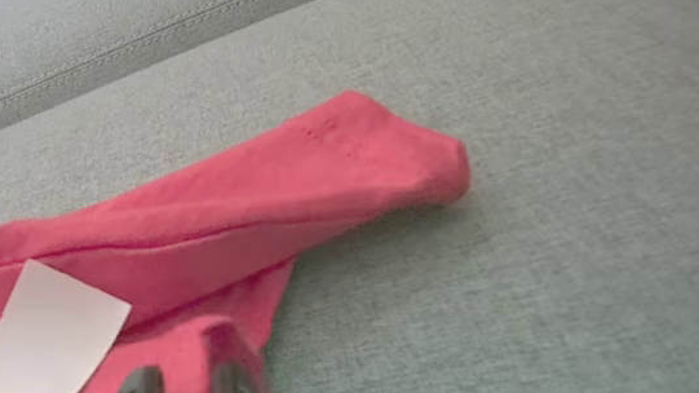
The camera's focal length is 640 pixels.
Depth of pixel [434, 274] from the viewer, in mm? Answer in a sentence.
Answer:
The range from the camera to pixel [434, 274] is 159 millimetres.
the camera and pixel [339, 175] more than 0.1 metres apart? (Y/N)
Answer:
Y
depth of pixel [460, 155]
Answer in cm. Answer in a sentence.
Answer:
Measured from the camera, pixel [460, 155] is 17.0 centimetres away.
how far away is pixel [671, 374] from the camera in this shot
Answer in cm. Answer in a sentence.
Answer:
In this image, the depth of pixel [671, 374] is roughly 13.2 centimetres.
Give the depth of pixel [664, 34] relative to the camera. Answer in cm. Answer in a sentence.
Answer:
Measured from the camera, pixel [664, 34] is 22.2 centimetres away.
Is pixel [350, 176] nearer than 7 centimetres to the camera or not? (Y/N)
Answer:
N
